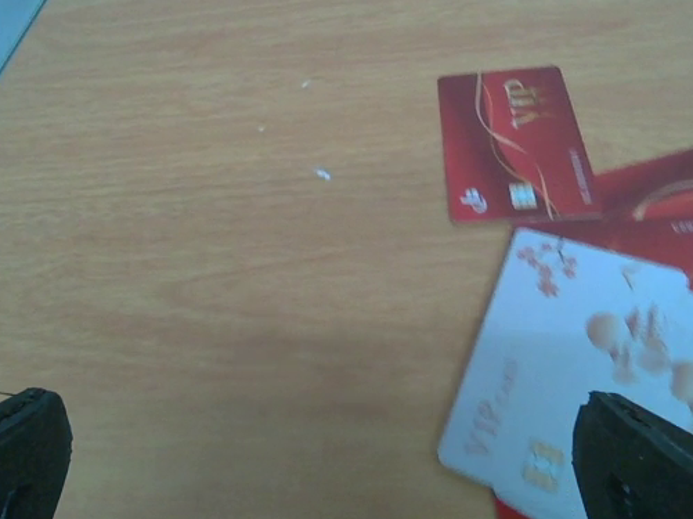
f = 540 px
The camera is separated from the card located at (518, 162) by 215 millimeters.
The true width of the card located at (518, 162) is 54 millimeters.
